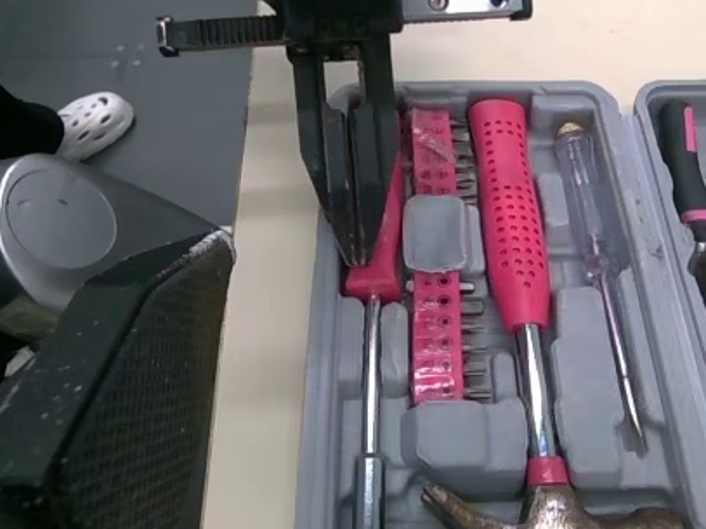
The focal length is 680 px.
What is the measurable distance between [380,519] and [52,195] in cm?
23.7

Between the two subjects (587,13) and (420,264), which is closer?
(420,264)

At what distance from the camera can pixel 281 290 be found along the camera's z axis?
25.6cm

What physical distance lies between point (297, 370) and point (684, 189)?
0.515 ft

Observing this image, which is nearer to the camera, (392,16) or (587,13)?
(392,16)

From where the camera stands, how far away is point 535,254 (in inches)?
9.13

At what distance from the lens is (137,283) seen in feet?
0.249

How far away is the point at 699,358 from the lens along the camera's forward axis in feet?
0.681

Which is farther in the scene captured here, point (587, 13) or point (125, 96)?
point (125, 96)

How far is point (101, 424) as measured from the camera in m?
0.064

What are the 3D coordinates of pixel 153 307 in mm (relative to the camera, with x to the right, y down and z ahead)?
(-21, 4, 75)

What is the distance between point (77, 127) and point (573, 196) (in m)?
1.033

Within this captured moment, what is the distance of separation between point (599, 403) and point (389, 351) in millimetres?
67

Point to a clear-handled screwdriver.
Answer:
(595,267)

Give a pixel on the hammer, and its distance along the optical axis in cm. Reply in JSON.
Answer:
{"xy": [528, 363], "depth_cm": 21.6}

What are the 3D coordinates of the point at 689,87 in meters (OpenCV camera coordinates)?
(0.140, -0.073, 0.264)

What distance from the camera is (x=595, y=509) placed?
20.3cm

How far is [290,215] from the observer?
0.896ft

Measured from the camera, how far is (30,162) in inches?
13.52
